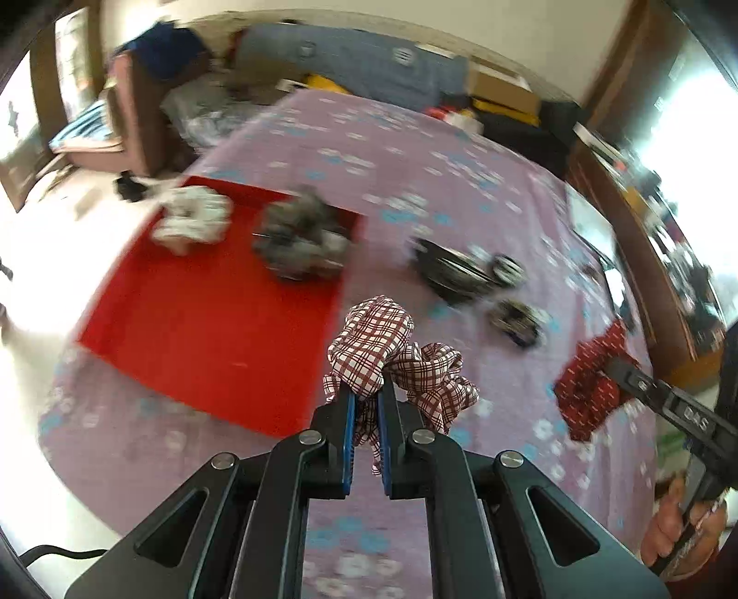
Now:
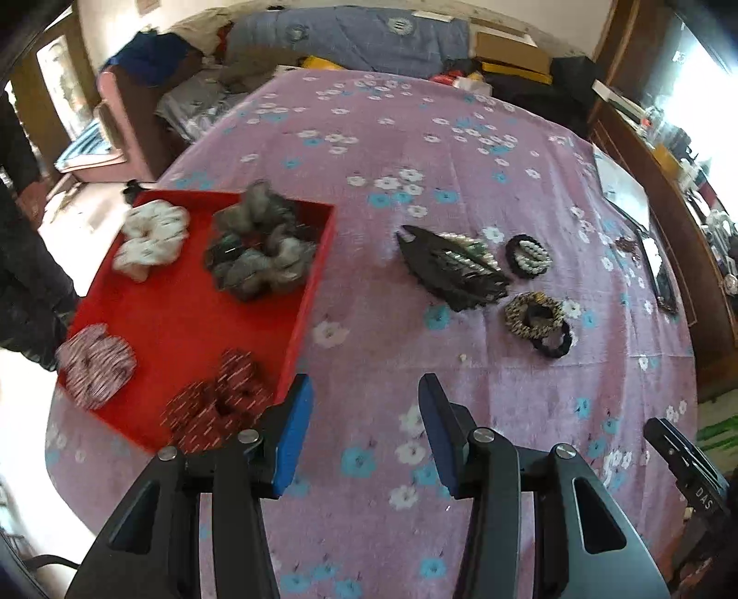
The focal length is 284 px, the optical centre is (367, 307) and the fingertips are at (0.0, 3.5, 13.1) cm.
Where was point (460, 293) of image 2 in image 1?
[459, 293]
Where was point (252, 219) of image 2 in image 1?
[300, 214]
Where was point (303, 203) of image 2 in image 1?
[337, 209]
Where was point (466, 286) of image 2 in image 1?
[463, 288]
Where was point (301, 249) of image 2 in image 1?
[346, 244]
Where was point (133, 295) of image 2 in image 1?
[171, 266]
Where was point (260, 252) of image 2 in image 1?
[311, 241]
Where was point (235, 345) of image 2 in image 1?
[277, 318]
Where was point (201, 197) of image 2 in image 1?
[245, 191]
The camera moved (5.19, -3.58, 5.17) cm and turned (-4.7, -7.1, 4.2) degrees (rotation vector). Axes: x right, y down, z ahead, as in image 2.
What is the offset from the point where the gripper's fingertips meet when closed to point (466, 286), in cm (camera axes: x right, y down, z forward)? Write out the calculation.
Match in image 1: (463, 288)
Lens distortion: small
Without the rotation = (463, 288) rotated by (4.7, 7.1, -4.2) degrees = (503, 254)
Disparity in x = 503 − 466 = 37 px
Pixels from centre = 503 − 367 = 136 px
Depth = (focal length × move right − pixels from centre × move ahead) ÷ disparity = (284 × 5.19 − 136 × 5.17) ÷ 37 = (1473.96 − 703.12) ÷ 37 = 770.84 ÷ 37 = 20.8 cm
Right of the camera ≈ 7.5 cm
Down from the camera ≈ -1.6 cm
Offset = (right, down, depth) − fingertips = (7.5, -1.6, 20.8) − (0.0, 3.5, 13.1) = (7.5, -5.1, 7.7) cm
Would the fingertips close on that exact spot? no
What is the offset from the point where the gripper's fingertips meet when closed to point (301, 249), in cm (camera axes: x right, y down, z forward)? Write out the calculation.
Match in image 1: (346, 244)
Lens distortion: small
Without the rotation = (346, 244) rotated by (4.7, 7.1, -4.2) degrees = (376, 220)
Disparity in x = 376 − 301 = 75 px
Pixels from centre = 376 − 367 = 9 px
Depth = (focal length × move right − pixels from centre × move ahead) ÷ disparity = (284 × 5.19 − 9 × 5.17) ÷ 75 = (1473.96 − 46.53) ÷ 75 = 1427.43 ÷ 75 = 19.0 cm
Right of the camera ≈ -4.5 cm
Down from the camera ≈ -4.0 cm
Offset = (right, down, depth) − fingertips = (-4.5, -4.0, 19.0) − (0.0, 3.5, 13.1) = (-4.5, -7.5, 5.9) cm
Would the fingertips close on that exact spot? no
